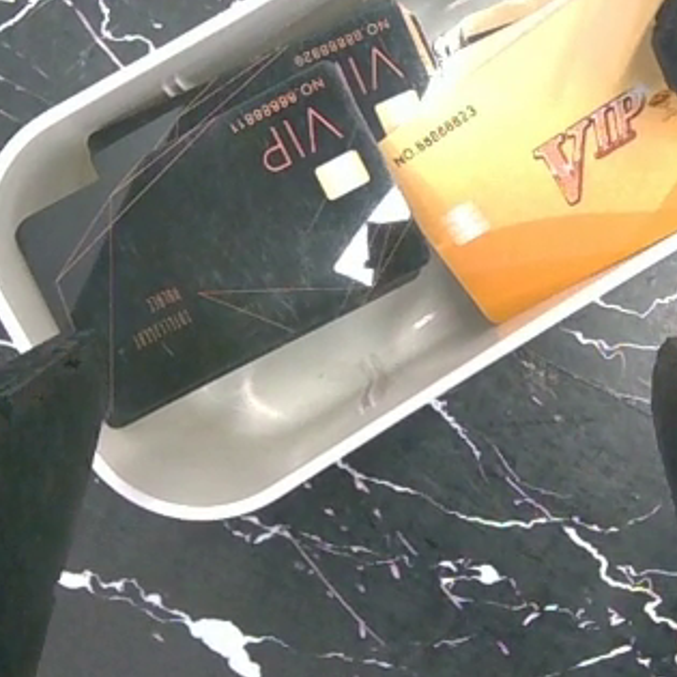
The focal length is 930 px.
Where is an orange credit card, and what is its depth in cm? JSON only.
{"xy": [559, 162], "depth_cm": 21.8}
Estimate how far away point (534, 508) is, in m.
0.289
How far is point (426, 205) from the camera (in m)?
0.220
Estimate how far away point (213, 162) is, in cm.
22.1
